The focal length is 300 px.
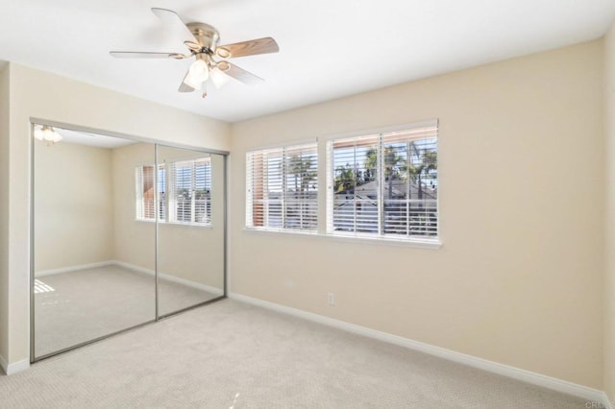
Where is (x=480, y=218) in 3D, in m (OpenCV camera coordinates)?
(1.46, 0.12, 2.50)

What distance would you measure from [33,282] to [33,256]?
23 cm

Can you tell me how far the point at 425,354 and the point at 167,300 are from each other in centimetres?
296

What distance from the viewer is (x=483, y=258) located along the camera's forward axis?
8.15 ft

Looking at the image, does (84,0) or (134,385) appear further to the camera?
(134,385)

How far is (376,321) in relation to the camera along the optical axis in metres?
3.05

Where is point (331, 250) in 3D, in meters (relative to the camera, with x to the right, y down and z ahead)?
(0.27, 0.52, 3.36)

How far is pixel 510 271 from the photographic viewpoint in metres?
2.38

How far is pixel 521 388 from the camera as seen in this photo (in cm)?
223

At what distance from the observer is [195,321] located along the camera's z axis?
348cm

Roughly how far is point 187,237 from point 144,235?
54 cm

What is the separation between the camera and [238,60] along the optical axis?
96.8 inches

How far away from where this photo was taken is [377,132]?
3025 millimetres

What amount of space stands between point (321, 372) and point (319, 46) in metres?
2.57

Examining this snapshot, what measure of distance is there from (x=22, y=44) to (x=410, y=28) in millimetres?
2785

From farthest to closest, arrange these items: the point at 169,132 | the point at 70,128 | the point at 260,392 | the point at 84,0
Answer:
the point at 169,132
the point at 70,128
the point at 260,392
the point at 84,0

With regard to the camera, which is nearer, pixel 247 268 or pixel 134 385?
pixel 134 385

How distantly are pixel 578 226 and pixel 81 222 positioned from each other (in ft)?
14.4

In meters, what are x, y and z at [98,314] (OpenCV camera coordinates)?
(-2.19, 1.15, 3.11)

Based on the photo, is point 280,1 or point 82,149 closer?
point 280,1

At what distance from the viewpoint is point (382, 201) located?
301cm

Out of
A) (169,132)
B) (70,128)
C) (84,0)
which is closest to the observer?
(84,0)

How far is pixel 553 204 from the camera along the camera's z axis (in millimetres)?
2221
